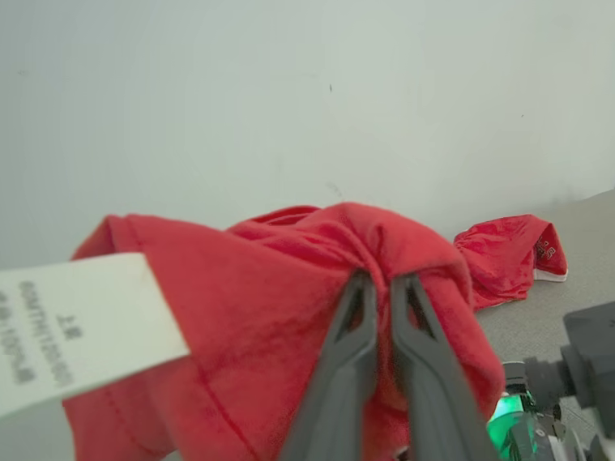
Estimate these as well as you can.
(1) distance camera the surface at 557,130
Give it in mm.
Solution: The depth is 978 mm.
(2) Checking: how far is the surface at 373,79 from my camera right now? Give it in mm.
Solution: Somewhere near 638 mm.
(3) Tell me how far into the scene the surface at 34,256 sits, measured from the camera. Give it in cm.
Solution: Its depth is about 48.9 cm.
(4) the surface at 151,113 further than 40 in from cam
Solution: No.
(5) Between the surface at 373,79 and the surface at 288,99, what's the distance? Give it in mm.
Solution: I get 157 mm.
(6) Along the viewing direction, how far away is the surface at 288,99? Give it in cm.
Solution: Approximately 57.8 cm.
